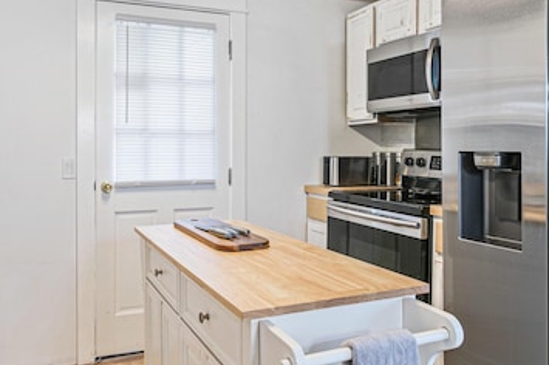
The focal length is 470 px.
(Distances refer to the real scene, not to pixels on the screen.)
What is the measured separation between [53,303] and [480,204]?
2254mm

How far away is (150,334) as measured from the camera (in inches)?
71.9

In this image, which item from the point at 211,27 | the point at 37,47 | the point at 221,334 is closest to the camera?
the point at 221,334

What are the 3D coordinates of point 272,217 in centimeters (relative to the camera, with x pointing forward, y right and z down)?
(329, -2, 23)

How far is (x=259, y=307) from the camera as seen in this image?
1.05 meters

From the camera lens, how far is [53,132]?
258cm

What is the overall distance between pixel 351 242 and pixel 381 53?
3.81 ft

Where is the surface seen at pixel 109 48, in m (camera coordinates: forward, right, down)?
(2.70, -1.00, -0.80)

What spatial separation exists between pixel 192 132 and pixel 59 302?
1282 millimetres

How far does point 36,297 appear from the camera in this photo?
2.60 metres

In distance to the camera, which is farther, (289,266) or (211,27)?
(211,27)

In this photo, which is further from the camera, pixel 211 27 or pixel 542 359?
pixel 211 27

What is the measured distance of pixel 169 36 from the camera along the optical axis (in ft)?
9.48

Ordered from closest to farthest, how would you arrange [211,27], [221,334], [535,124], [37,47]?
1. [221,334]
2. [535,124]
3. [37,47]
4. [211,27]

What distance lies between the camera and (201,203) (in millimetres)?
3065

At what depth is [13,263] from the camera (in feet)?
8.28

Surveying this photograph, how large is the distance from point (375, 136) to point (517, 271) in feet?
6.54

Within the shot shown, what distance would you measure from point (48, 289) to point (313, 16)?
2.48 meters

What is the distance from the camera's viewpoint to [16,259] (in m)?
2.53

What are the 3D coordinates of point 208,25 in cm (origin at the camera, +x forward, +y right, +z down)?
(299, -44, -102)

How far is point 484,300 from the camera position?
6.06ft

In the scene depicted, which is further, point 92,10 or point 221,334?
point 92,10

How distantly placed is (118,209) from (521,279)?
2078mm
